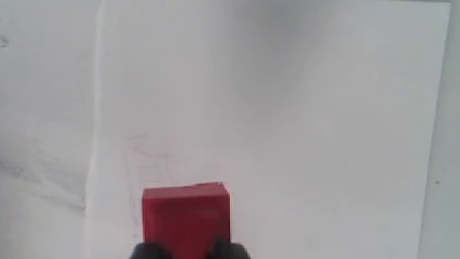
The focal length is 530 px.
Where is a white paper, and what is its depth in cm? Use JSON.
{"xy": [313, 122], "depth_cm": 17.1}
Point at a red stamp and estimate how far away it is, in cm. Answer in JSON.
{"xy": [186, 217], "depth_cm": 11.6}
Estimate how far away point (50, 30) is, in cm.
17.0
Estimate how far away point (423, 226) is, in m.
0.173
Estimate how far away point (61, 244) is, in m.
0.174
